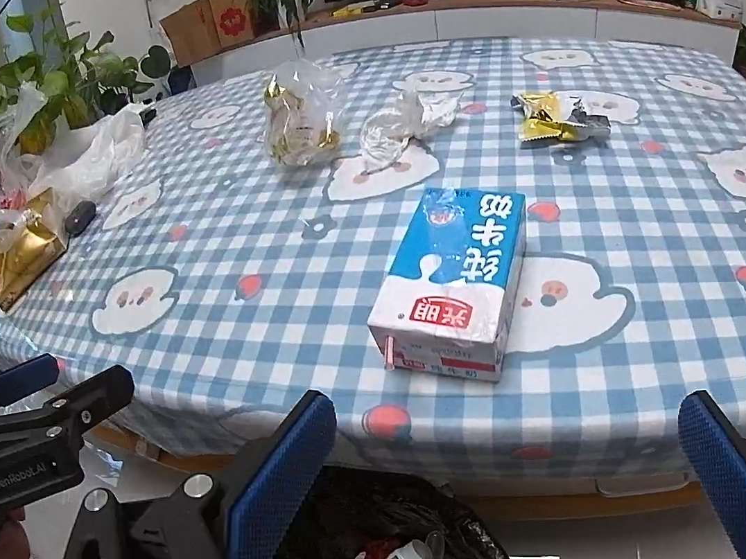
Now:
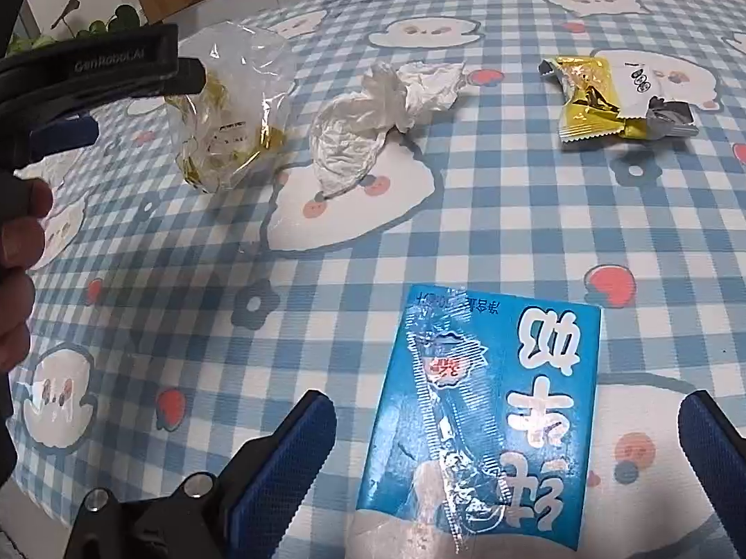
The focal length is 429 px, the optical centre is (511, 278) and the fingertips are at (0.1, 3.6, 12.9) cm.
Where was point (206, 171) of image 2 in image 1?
[291, 149]
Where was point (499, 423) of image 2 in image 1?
[466, 237]
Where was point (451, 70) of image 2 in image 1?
[452, 102]
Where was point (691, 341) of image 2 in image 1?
[594, 238]
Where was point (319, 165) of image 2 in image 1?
[366, 152]
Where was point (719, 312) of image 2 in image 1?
[615, 225]
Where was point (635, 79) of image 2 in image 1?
[574, 105]
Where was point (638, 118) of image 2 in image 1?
[569, 125]
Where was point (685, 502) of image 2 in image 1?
[588, 319]
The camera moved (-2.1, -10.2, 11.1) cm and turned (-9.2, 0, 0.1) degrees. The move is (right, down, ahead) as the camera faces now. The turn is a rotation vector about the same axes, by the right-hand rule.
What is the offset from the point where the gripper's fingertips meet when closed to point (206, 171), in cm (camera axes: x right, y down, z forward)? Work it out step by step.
In image 1: (291, 149)
Lens distortion: too large to triangulate
Estimated depth ≈ 18.1 cm
Right of the camera ≈ -16.3 cm
Down from the camera ≈ -5.7 cm
From the fingertips = (right, down, depth) - fingertips = (-16.3, -5.7, 18.1) - (0.1, 3.6, 12.9) = (-16.4, -9.3, 5.2) cm
Between the fingers? no
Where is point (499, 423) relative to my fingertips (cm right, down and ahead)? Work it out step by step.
In image 1: (466, 237)
Lens distortion: small
Without the rotation = (466, 237) rotated by (9.2, 0, -0.1) degrees = (465, 166)
Parallax in y = 166 - 423 = -257 px
Pixels from centre = 166 - 278 = -112 px
Depth = (focal length × move down - pixels from centre × move ahead) / parallax = (429 × (-10.2) - (-112) × 11.1) / (-257) = (-4375.8 - (-1243.2)) / (-257) = -3132.6 / (-257) = 12.2 cm
Right of the camera ≈ -0.4 cm
Down from the camera ≈ 4.3 cm
From the fingertips = (right, down, depth) - fingertips = (-0.4, 4.3, 12.2) - (0.1, 3.6, 12.9) = (-0.5, 0.7, -0.7) cm
Between the fingers? yes
